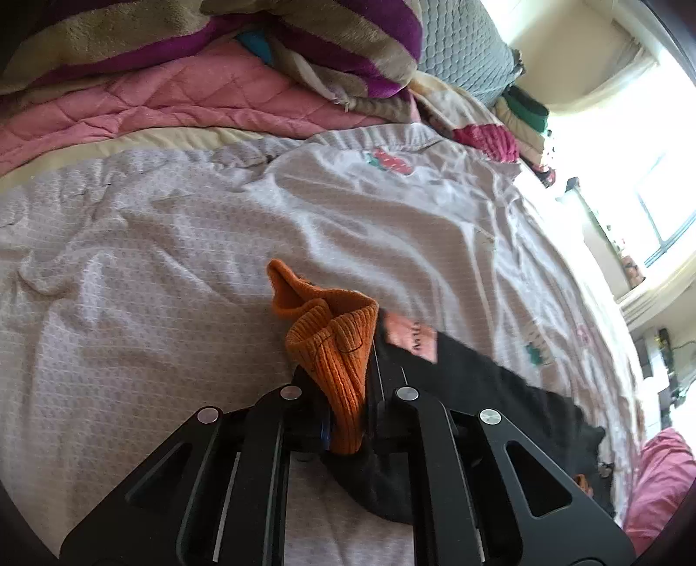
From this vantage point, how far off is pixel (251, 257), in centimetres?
13.1 centimetres.
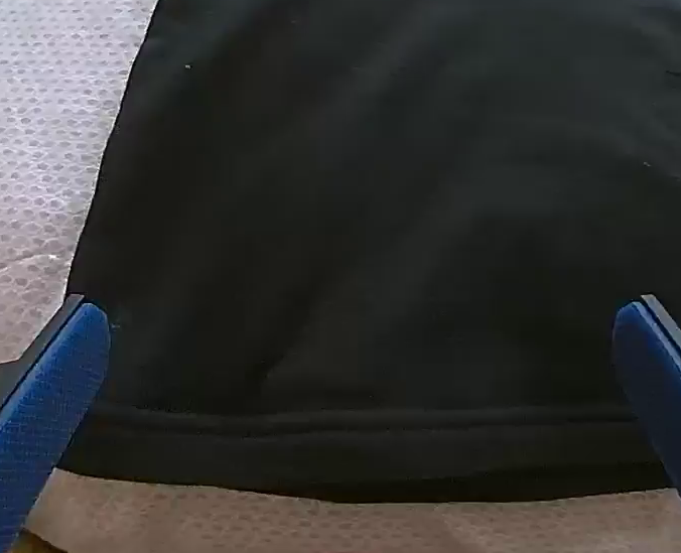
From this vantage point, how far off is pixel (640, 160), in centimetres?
18.5 centimetres.
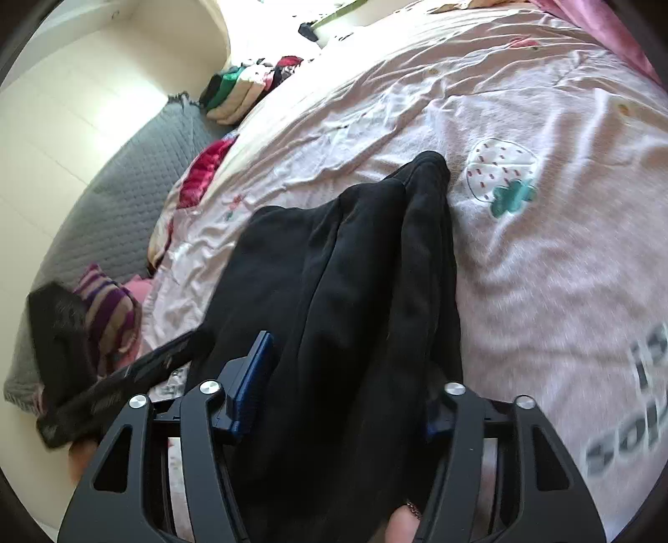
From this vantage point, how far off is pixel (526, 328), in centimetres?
9.5 centimetres.
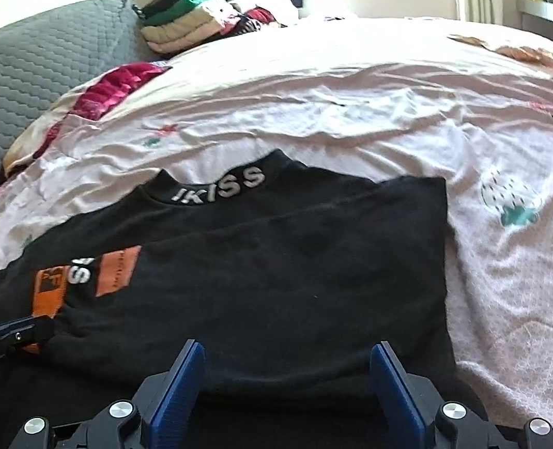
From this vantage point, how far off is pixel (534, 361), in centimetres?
10.9 centimetres.
